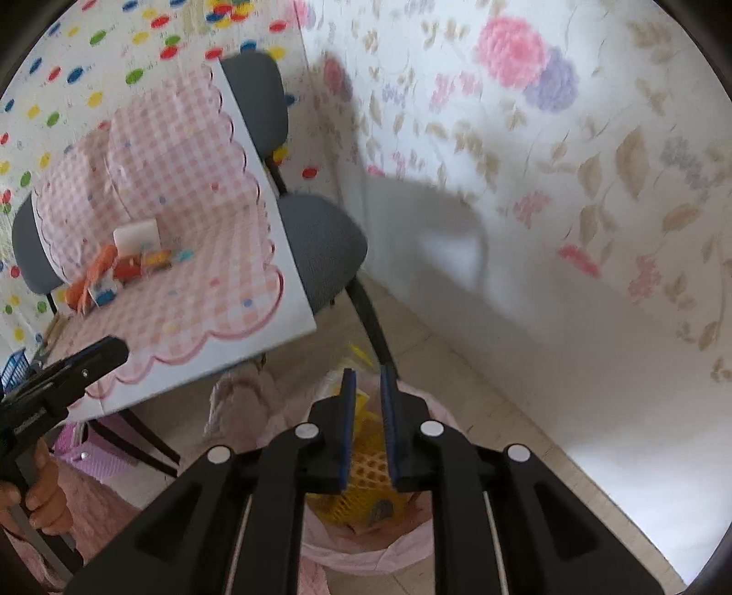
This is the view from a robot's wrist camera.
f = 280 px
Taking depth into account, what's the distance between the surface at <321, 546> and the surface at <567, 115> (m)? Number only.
0.615
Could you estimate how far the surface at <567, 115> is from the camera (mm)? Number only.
201
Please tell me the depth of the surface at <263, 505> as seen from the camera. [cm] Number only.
4.8
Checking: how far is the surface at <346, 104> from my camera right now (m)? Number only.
0.561
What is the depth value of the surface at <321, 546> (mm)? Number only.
273
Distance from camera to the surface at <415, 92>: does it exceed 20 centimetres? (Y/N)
Y
